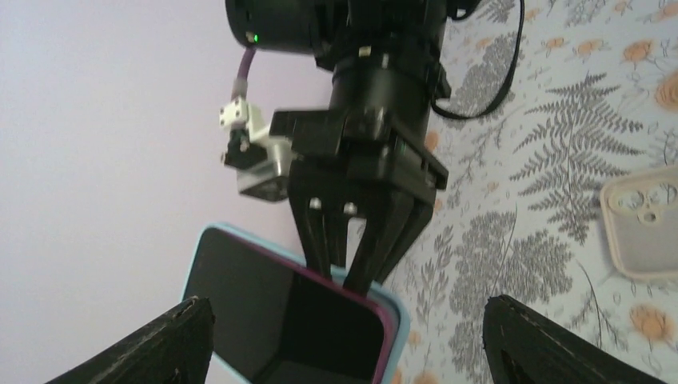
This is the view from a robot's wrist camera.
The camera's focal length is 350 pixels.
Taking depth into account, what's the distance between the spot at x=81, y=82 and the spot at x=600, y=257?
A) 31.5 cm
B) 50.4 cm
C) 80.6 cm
B
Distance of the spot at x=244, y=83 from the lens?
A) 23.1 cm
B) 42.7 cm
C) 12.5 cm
A
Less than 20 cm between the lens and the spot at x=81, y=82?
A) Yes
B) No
B
